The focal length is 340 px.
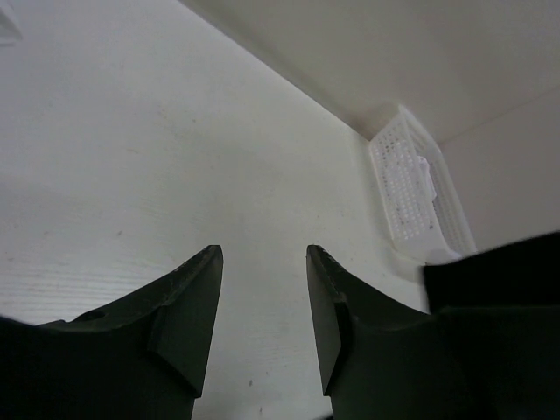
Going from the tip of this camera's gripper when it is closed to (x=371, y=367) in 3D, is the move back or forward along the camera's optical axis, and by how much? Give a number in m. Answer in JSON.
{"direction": "back", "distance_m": 0.093}

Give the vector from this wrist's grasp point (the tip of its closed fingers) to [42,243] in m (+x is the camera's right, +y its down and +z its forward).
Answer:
(-0.164, 0.004, 0.097)

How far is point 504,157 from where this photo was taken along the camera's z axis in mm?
790

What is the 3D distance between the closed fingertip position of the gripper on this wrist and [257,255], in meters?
0.26

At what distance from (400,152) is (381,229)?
0.17 metres

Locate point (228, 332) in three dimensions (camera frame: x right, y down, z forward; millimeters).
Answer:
(-44, 115, 335)

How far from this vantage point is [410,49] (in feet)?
2.02

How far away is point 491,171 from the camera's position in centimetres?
80.5

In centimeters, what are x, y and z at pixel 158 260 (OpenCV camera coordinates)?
(-10.4, 4.1, 30.8)

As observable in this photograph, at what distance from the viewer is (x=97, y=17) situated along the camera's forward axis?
356 millimetres

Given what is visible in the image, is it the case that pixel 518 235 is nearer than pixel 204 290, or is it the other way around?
pixel 204 290

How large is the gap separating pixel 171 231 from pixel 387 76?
55.5 cm

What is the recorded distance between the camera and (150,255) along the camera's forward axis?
305 mm

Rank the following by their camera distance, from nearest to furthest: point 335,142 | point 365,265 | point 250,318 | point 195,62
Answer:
1. point 250,318
2. point 195,62
3. point 365,265
4. point 335,142

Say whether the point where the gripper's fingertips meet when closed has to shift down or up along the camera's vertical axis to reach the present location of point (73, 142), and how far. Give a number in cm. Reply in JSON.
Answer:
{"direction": "up", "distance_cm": 7.9}

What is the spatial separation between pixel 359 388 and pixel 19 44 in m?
0.37

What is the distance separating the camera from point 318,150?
1.993 feet

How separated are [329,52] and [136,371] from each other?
0.65m

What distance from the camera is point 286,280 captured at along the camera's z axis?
0.42 metres

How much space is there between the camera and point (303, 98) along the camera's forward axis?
0.64 meters

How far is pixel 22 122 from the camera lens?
0.27 m

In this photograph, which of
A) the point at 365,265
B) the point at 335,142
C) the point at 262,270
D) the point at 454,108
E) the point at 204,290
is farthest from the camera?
the point at 454,108

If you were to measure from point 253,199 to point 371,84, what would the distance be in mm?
422

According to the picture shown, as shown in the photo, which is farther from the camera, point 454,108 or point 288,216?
point 454,108

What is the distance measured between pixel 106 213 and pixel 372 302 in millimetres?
266

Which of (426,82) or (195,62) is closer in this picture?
(195,62)

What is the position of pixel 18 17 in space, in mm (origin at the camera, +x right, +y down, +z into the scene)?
(-222, -172, 295)
